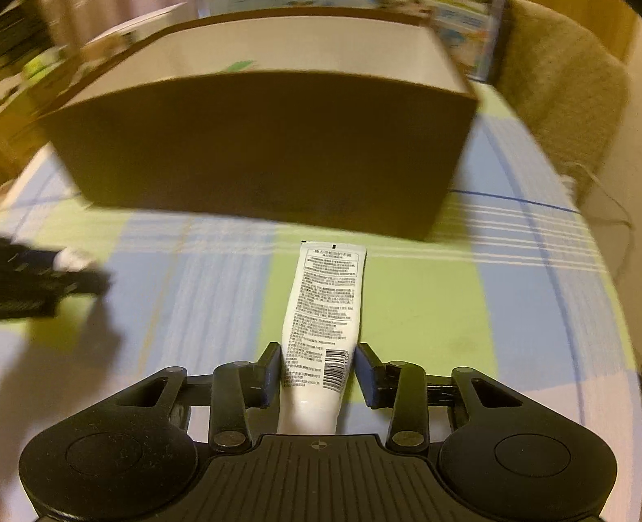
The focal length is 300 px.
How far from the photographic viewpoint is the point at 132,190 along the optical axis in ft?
0.726

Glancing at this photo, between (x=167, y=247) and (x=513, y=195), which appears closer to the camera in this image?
(x=167, y=247)

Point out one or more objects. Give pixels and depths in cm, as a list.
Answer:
- brown box (258, 159): 18.0 cm
- white tube (325, 306): 17.8 cm

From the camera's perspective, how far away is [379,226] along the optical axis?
8.39 inches

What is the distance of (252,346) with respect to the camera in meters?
0.173

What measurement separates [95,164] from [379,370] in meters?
0.263

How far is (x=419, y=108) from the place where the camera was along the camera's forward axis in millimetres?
132

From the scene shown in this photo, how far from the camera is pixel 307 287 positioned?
7.41 inches

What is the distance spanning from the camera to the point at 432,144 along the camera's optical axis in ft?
0.485

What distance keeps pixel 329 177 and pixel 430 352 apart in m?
0.123

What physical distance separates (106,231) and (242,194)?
145 mm

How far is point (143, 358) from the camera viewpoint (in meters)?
0.166

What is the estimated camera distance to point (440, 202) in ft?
0.597

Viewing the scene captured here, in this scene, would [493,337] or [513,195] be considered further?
[513,195]

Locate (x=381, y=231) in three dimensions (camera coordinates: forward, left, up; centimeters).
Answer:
(21.6, -4.4, 2.2)

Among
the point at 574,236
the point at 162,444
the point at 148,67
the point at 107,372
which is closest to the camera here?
the point at 162,444

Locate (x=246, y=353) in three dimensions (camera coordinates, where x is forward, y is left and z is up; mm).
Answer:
(171, 44, -55)

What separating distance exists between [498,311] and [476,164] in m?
0.167
